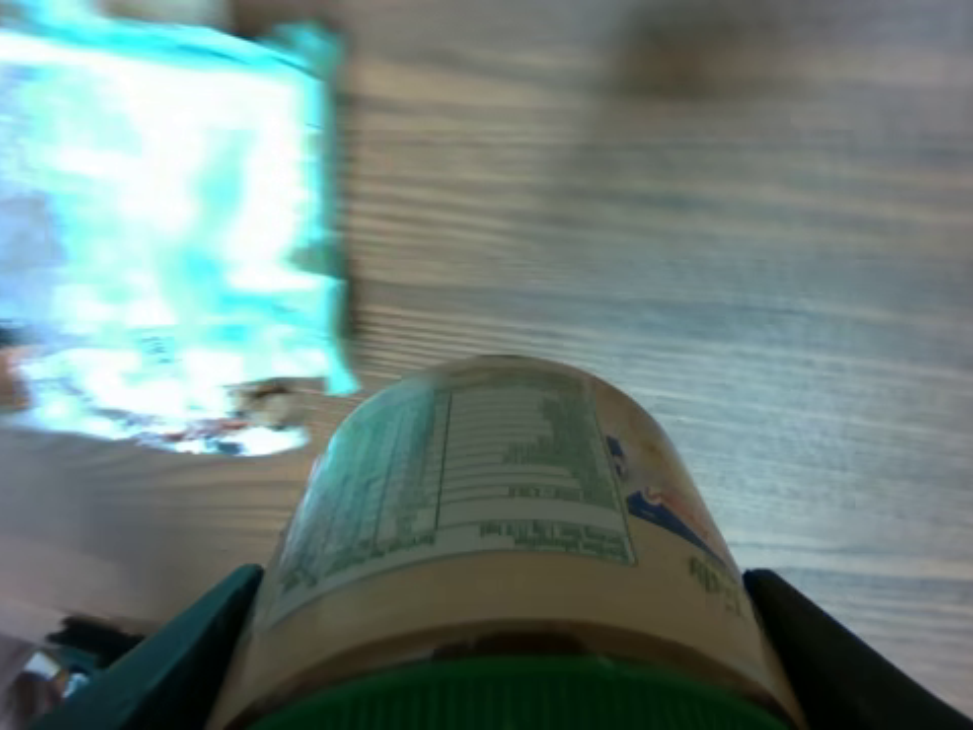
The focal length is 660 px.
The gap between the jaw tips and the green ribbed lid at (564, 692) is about 0.039 m.
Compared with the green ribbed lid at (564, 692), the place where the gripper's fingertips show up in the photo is higher.
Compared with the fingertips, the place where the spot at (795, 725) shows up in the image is lower.
